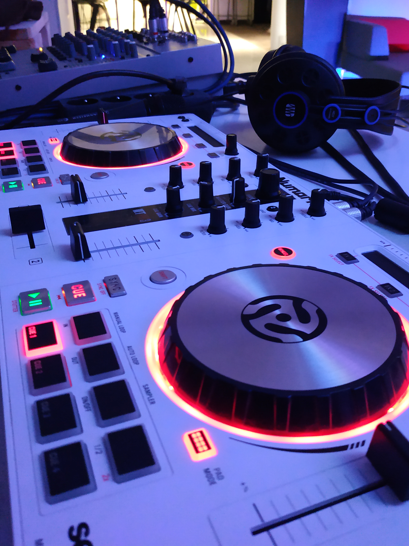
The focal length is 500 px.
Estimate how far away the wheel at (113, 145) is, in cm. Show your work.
Edges: (61, 145), (182, 145)
Physical size ≈ 11.5 cm
Apparent size = 182 - 61 = 121 px
Depth = focal length × physical size / apparent size = 500 × 11.5 / 121 = 47.5 cm
